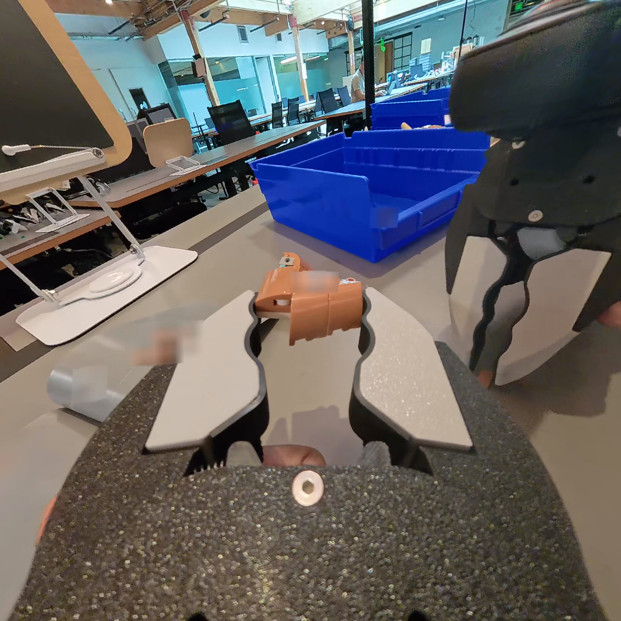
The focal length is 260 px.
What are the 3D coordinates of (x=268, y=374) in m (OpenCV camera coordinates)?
(-0.035, 0.054, 0.220)

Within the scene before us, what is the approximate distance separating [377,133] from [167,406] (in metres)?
0.523

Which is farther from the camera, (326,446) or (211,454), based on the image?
(326,446)

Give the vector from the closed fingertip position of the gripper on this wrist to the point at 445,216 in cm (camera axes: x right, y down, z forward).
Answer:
(17.8, -11.4, 19.8)

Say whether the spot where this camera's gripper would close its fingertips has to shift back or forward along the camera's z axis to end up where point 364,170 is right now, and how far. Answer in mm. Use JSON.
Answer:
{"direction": "forward", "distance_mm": 356}

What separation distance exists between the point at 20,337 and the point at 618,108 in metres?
0.567

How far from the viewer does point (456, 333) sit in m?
0.184

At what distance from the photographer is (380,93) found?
4648 millimetres

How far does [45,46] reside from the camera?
341mm

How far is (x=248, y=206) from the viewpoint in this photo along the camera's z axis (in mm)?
607

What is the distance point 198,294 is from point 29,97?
0.326m

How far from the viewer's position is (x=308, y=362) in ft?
0.730

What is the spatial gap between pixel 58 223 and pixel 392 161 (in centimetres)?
169.7

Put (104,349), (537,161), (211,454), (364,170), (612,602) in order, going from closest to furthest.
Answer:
(211,454) < (612,602) < (537,161) < (104,349) < (364,170)

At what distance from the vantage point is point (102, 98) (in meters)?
0.392

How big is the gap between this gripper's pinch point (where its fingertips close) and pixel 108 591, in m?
0.121

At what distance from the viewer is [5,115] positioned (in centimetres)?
31.6

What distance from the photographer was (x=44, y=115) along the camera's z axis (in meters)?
0.342

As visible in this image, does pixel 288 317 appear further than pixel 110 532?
Yes

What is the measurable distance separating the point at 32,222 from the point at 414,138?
2.112 metres

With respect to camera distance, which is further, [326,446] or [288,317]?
[326,446]

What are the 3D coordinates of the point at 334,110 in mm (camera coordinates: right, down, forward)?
(390, -3241, 4214)

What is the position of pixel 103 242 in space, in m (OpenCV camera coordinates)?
(-1.133, -0.374, 1.425)

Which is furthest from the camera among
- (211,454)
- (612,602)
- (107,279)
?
(107,279)

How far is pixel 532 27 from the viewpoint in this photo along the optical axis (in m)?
0.072

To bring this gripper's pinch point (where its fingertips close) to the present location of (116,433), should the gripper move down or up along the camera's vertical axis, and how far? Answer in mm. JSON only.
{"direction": "down", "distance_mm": 39}

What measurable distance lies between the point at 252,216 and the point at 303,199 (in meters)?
0.210
